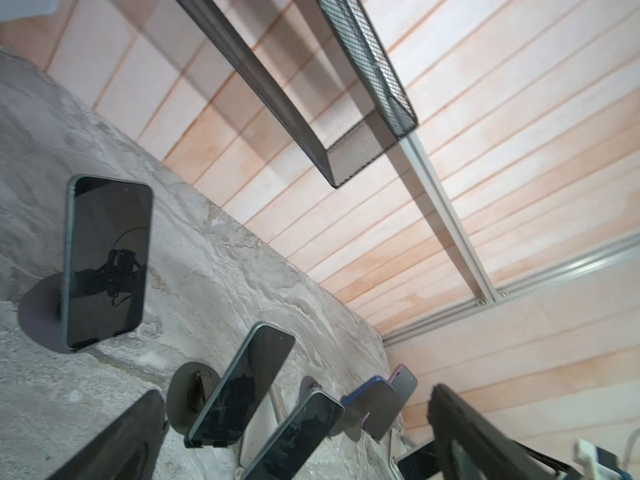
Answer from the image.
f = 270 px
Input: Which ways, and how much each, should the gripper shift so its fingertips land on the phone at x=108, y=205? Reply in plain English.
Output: 16.4 centimeters to the left, 1.2 centimeters up and 17.0 centimeters forward in the hand's frame.
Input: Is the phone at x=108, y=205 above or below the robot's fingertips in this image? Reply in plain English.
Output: In the image, the phone at x=108, y=205 is above the robot's fingertips.
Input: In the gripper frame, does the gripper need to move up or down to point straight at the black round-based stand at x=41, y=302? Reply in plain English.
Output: For pointing at the black round-based stand at x=41, y=302, the required vertical shift in the end effector's frame is down.
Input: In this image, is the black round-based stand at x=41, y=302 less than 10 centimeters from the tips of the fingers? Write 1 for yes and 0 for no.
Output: 0
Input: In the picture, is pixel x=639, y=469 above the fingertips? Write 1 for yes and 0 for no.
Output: 0.
